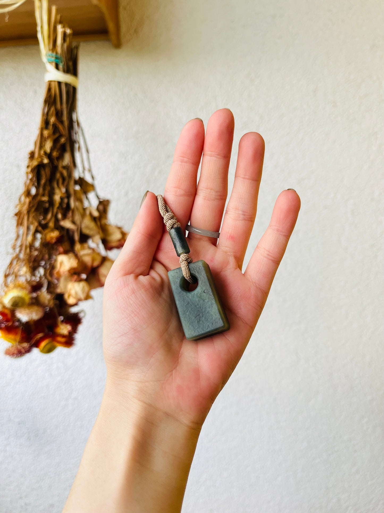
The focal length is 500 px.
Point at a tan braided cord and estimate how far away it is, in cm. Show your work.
Location: (169, 225)
Edges: (159, 194), (192, 282)
Apparent size = √((192 - 159)² + (282 - 194)²) = 94 px
True size ≈ 5.5 cm
Distance = focal length × true size / apparent size = 500 × 5.5 / 94 = 29.3 cm
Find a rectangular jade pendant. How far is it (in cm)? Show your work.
Location: (198, 302)
Edges: (189, 264), (209, 335)
Apparent size = √((209 - 189)² + (335 - 264)²) = 74 px
True size ≈ 4.1 cm
Distance = focal length × true size / apparent size = 500 × 4.1 / 74 = 27.7 cm
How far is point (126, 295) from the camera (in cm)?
28.8
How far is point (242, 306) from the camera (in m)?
0.30
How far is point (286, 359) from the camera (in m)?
0.40
